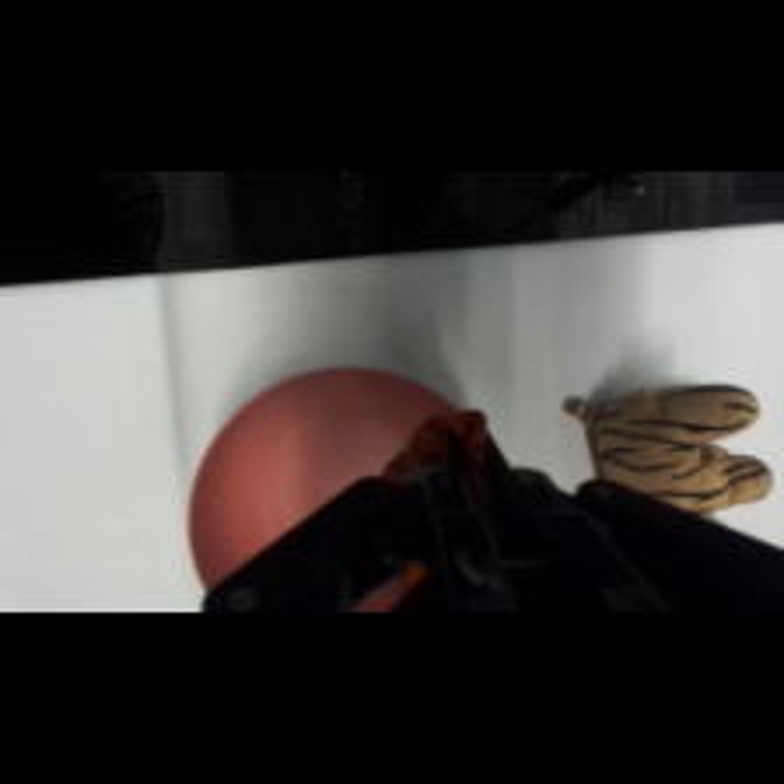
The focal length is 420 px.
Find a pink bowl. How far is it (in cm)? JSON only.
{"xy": [288, 474], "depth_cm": 27.9}
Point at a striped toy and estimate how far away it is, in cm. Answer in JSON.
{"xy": [680, 446], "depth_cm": 23.7}
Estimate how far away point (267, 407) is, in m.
0.236
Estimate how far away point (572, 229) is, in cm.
101.1
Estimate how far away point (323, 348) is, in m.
0.278
